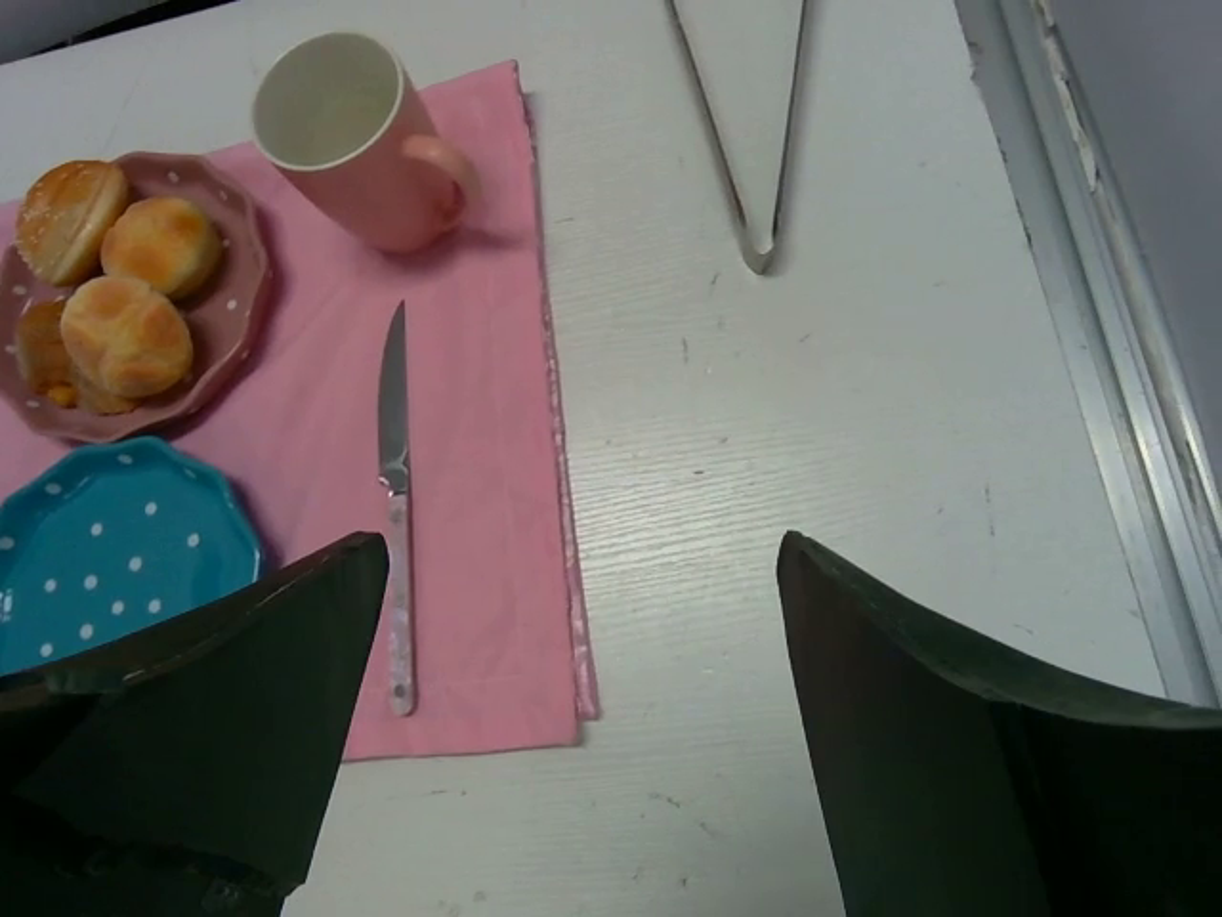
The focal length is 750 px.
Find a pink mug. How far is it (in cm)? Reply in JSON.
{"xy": [346, 128], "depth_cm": 40.2}
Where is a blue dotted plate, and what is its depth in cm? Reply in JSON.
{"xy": [134, 533], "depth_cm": 43.2}
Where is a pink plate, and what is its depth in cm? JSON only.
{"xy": [226, 314], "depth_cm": 45.7}
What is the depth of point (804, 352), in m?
0.398
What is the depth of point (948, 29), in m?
0.430
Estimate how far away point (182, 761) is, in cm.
8.1
